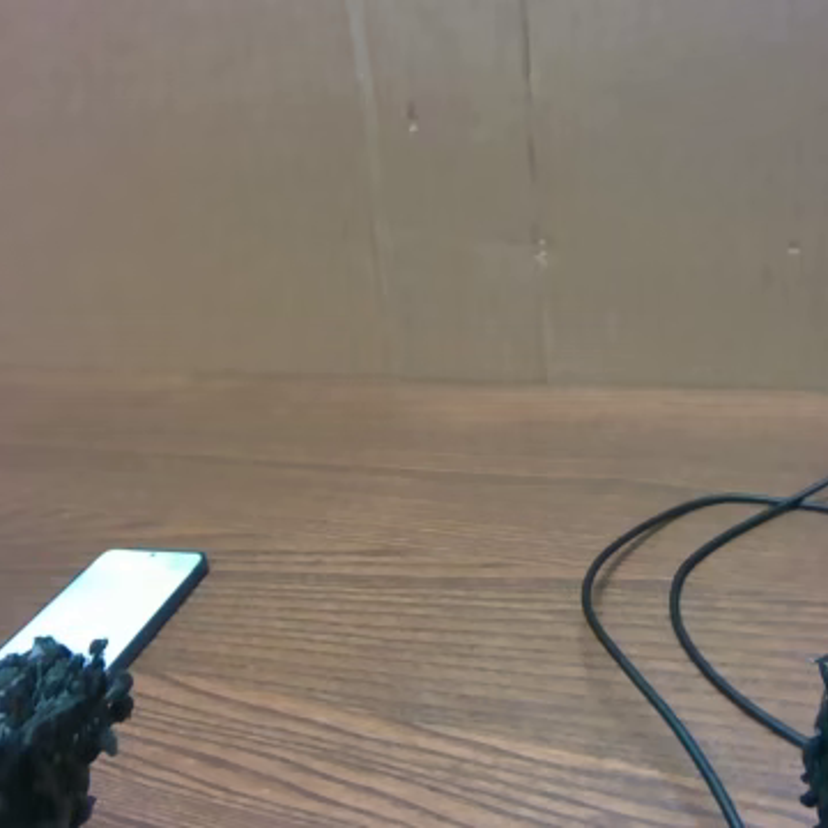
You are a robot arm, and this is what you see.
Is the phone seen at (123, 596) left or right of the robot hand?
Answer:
Left.
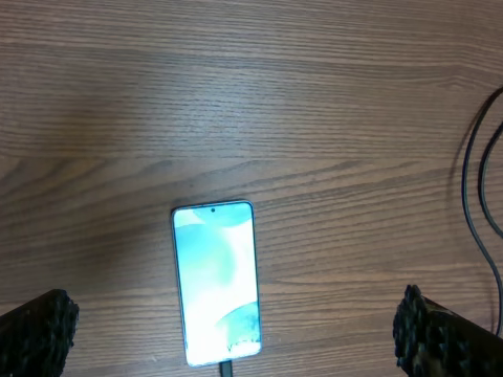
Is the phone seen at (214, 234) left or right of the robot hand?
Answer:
Left.
